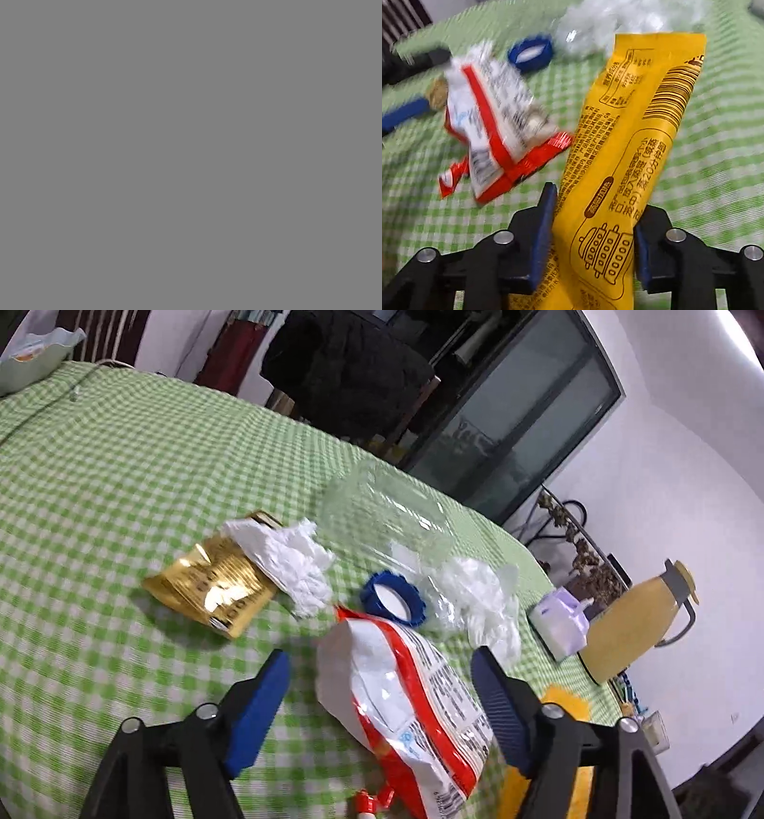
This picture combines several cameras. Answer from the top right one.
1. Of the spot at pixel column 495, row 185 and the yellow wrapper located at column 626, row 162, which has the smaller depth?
yellow wrapper located at column 626, row 162
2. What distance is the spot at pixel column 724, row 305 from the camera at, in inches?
4
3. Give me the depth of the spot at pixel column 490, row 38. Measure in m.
0.35
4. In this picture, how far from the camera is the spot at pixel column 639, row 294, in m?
0.12
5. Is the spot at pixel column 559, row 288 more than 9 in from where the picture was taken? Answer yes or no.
no
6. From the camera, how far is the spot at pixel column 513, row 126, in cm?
17
